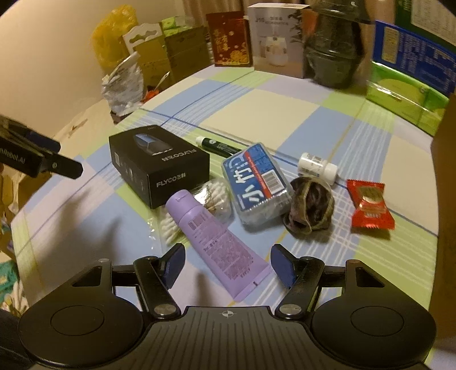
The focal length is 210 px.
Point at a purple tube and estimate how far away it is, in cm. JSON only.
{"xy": [212, 240], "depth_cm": 18.2}
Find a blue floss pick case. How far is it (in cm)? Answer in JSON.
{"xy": [258, 183], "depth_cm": 20.5}
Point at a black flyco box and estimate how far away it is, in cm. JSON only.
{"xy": [158, 163], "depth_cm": 20.6}
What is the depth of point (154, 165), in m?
0.204
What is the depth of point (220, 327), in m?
0.051
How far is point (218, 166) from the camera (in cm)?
28.1
